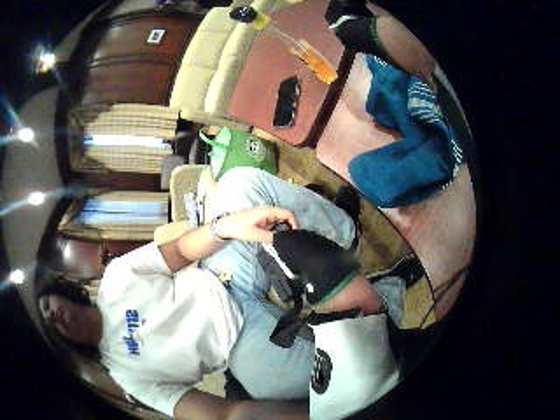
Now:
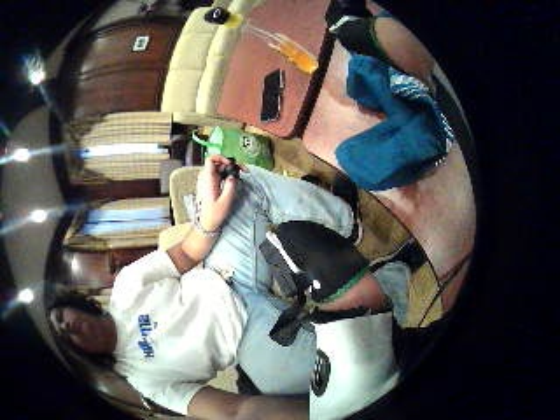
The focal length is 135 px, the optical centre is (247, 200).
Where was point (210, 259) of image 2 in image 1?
[209, 261]
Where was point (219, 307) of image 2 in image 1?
[214, 308]
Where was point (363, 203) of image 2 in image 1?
[365, 217]
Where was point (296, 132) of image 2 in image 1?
[309, 141]
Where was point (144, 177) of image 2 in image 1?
[145, 171]
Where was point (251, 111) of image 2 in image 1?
[263, 115]
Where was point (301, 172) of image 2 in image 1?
[305, 180]
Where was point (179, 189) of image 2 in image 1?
[179, 187]
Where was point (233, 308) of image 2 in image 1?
[229, 311]
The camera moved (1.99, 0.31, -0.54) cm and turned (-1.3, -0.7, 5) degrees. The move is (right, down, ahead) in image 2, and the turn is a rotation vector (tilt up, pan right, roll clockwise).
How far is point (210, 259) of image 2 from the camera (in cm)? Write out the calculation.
Match in image 1: (209, 261)
Lens distortion: small
Corrected for the turn = (209, 261) rotated by (1.3, 0.7, -5) degrees = (216, 260)
Shift in x = 216 - 210 = 6 px, too small to triangulate
Depth ~ 41.6 cm
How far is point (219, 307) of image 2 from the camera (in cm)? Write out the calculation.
Match in image 1: (214, 308)
Lens distortion: too large to triangulate
Depth ~ 29.6 cm
